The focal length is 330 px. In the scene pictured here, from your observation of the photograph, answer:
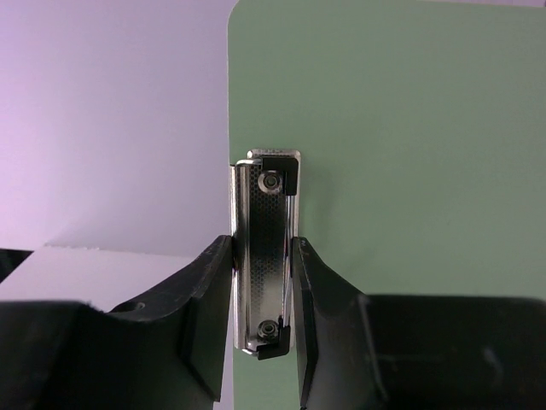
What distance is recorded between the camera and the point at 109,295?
0.531m

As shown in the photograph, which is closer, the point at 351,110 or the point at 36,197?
the point at 351,110

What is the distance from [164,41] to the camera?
505 millimetres

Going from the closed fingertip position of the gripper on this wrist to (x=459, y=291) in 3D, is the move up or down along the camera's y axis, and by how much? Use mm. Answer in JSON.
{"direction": "down", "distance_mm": 24}

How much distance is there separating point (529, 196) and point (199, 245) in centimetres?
56.8

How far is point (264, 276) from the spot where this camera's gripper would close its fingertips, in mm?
13

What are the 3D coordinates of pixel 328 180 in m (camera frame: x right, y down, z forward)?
(0.022, -0.012, 0.143)

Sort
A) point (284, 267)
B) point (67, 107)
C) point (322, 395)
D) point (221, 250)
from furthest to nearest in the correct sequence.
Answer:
point (67, 107) > point (284, 267) > point (221, 250) > point (322, 395)

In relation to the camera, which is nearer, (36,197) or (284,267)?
(284,267)

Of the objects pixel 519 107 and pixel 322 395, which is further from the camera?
pixel 519 107

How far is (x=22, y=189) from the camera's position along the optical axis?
0.580 metres

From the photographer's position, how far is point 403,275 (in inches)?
6.25

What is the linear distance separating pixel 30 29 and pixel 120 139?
0.198 m

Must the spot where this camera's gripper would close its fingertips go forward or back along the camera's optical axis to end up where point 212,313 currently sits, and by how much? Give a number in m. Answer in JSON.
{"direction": "back", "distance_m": 0.059}

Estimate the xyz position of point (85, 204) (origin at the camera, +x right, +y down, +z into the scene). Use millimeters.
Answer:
(-346, -9, 603)

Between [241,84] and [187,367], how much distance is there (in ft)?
0.339

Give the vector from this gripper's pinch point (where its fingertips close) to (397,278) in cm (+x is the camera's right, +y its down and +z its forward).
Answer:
(6.4, 1.7, 1.0)

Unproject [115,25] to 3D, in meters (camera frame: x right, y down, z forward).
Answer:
(-0.241, -0.278, 0.497)

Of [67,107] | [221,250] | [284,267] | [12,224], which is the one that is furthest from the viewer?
[12,224]

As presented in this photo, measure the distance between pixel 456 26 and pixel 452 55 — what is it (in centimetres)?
1.0

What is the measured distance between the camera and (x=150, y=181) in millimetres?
601

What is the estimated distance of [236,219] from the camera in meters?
0.138

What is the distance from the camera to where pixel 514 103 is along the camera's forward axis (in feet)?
0.442

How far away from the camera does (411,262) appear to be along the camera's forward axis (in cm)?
15.7

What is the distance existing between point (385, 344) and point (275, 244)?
0.365ft

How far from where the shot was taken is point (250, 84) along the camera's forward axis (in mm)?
131

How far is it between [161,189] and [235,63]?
51.6 cm
